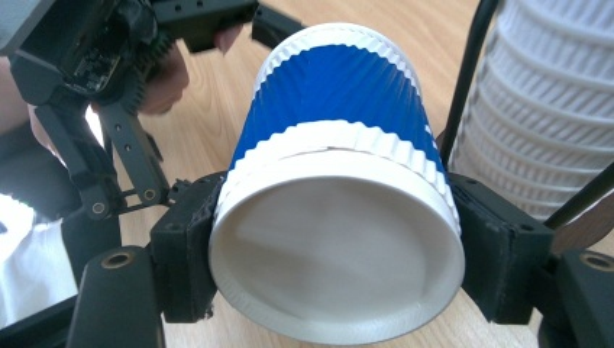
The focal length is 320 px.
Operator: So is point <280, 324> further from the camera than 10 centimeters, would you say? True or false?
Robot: False
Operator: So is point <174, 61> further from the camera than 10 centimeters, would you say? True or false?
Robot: True
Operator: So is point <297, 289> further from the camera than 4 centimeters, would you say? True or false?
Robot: True
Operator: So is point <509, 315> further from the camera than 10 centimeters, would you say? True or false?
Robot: False
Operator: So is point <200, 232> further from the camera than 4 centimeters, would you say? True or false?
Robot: True
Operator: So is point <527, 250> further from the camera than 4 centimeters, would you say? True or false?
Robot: True
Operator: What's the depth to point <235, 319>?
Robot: Around 19 centimeters
